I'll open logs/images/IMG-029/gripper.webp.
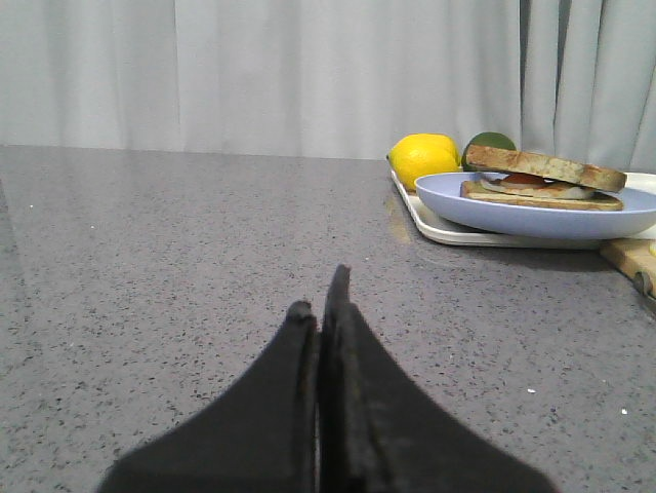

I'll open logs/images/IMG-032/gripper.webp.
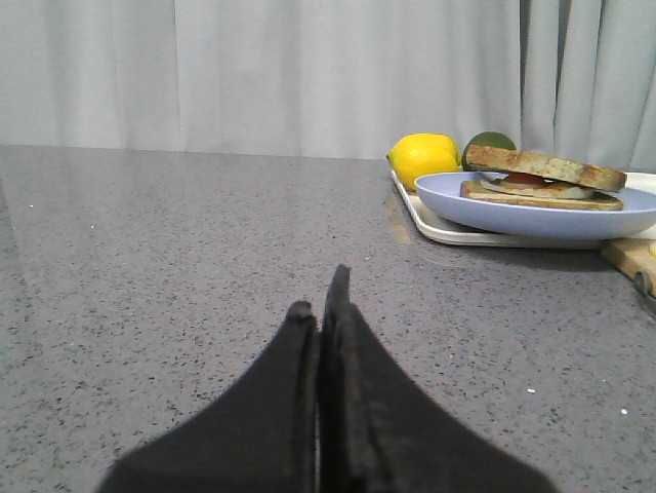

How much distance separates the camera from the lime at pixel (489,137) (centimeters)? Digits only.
63.4
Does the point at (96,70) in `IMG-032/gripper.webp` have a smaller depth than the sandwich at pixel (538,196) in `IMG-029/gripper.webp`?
No
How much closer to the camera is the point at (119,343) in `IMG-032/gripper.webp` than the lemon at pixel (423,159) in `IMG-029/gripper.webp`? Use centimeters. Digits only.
29.6
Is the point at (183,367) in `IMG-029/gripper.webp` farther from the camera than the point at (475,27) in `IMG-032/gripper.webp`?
No
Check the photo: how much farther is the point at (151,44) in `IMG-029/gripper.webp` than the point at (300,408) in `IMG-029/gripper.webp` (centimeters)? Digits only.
63.9
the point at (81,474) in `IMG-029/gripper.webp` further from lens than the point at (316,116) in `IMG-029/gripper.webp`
No
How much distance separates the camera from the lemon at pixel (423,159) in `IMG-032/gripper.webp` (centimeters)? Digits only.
58.6
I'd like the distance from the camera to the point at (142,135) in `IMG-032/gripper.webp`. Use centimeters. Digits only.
76.2
